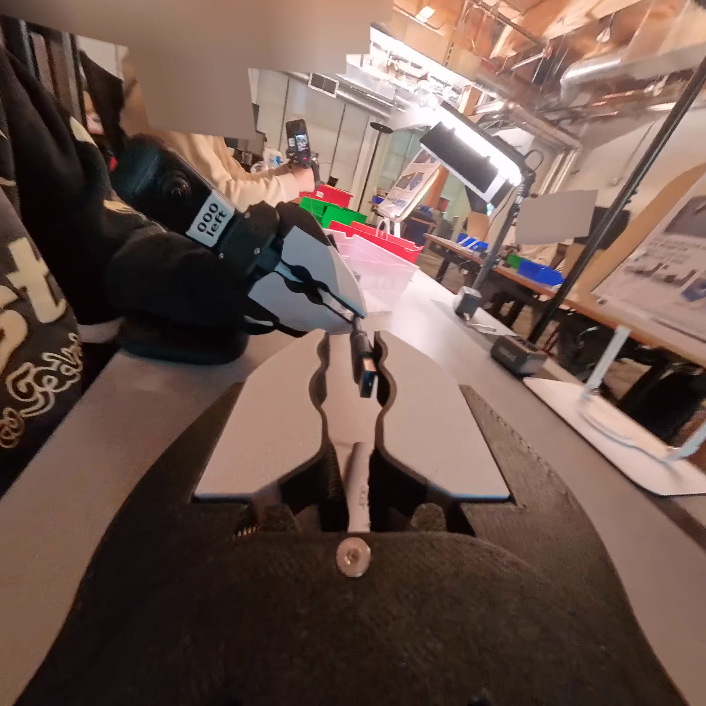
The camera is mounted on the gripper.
Q: is the lamp stand at [489, 260] behind the spot at [570, 2] depth-wise
Yes or no?
A: No
Q: What's the distance between the spot at [21, 284] and the spot at [577, 671]? [centimetres]
A: About 35.2 cm
Q: distance from camera to the spot at [94, 307]? [centimetres]
A: About 34.0 cm
Q: From where this photo was taken, how far away is the spot at [206, 206]? [centimetres]
A: About 21.9 cm
Q: Find the distance between the spot at [577, 671] and the camera. [centimetres]
A: About 3.9 cm
